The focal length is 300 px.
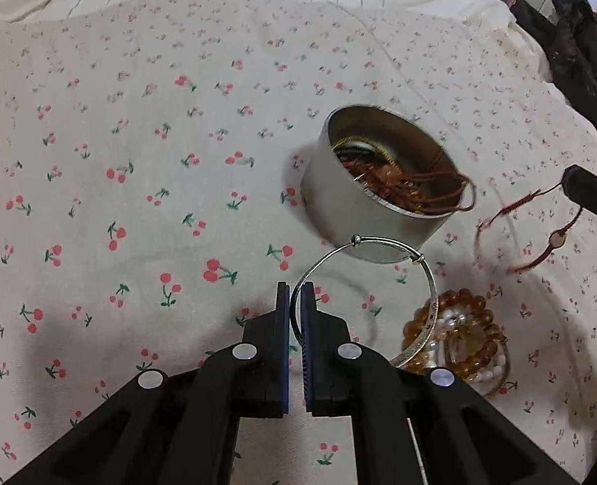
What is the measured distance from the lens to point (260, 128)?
0.21 m

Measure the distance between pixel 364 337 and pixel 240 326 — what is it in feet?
0.23

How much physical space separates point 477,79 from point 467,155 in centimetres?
21.7

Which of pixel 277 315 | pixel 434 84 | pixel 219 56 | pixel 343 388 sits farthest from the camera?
pixel 434 84

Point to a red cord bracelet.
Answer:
[517, 204]

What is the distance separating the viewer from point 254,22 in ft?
0.94

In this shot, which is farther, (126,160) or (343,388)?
(126,160)

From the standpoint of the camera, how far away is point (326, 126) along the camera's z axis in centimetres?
16.3

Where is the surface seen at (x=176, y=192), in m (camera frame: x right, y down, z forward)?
(-0.073, -0.029, 0.169)

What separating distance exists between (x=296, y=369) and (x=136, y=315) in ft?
0.29

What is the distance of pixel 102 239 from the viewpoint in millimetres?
148

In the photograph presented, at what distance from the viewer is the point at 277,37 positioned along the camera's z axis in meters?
0.28

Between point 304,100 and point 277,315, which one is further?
point 304,100

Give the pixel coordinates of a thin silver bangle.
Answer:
(431, 289)

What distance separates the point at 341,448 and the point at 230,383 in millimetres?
101

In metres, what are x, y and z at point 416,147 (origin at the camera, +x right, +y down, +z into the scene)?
(0.088, -0.069, 0.204)

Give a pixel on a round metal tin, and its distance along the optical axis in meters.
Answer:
(335, 210), 0.167 meters

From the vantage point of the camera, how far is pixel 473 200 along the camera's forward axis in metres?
0.23

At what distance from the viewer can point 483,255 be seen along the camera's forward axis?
209mm

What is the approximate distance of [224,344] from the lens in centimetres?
14.5
